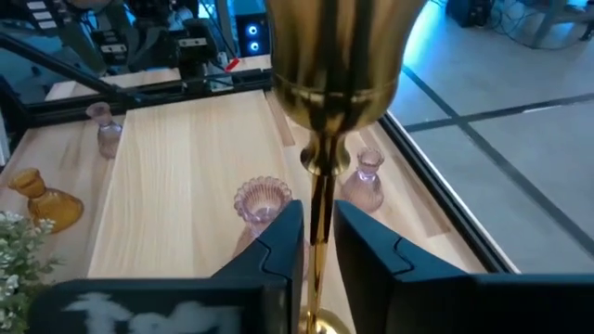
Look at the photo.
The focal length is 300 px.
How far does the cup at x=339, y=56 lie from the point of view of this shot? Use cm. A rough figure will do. 6
